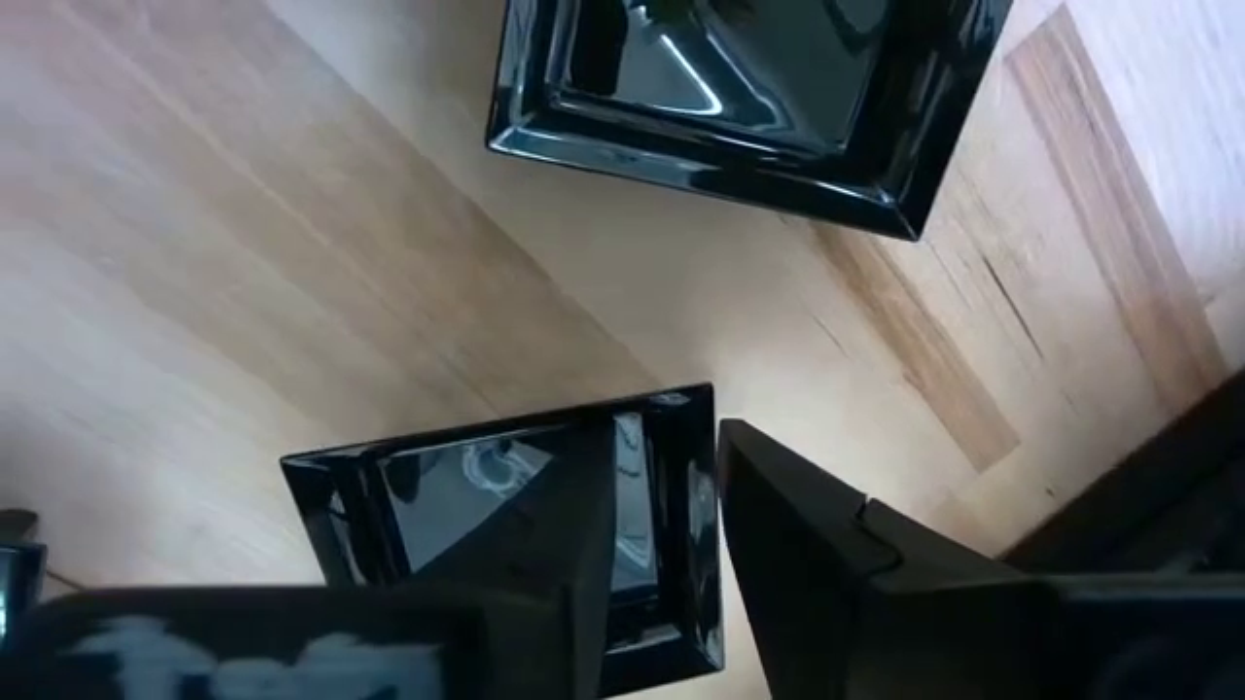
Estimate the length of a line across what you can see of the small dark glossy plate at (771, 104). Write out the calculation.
True size ≈ 6.4 cm
Edge pixels: (491, 119), (963, 119)
Apparent size = 963 − 491 = 472 px
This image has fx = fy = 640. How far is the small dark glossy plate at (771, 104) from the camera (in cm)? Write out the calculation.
Depth = focal length × true size ÷ apparent size = 640 × 6.4 ÷ 472 = 8.7 cm
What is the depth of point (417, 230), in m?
0.10
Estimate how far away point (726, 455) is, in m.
0.10
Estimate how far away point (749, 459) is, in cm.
9.0
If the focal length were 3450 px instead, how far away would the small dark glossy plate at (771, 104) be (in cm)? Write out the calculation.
Depth = focal length × true size ÷ apparent size = 3450 × 6.4 ÷ 472 = 46.8 cm
